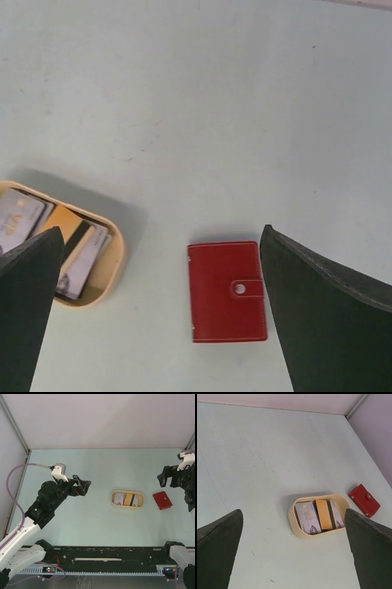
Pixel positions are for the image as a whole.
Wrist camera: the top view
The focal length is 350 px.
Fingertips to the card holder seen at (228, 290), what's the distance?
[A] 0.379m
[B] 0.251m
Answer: [B]
